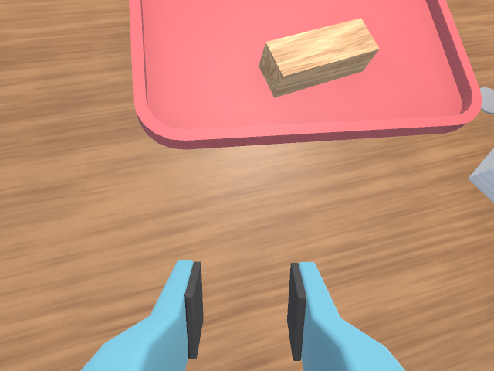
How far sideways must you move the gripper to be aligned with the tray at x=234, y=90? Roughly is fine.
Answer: From here, 9 mm to the left.
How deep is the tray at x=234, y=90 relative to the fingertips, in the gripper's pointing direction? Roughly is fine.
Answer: Roughly 160 mm ahead of the tips.
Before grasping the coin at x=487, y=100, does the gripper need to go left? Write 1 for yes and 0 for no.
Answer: 0
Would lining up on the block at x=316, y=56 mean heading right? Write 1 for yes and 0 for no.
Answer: 1
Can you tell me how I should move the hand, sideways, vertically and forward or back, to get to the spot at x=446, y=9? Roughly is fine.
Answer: Move the gripper 166 mm to the right, 108 mm up and 228 mm forward.
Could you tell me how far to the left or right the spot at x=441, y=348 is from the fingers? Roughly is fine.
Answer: Around 120 mm to the right.
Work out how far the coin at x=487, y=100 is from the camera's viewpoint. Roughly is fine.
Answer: The coin at x=487, y=100 sits about 273 mm away.
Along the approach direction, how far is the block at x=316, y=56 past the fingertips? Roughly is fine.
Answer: 156 mm or so.
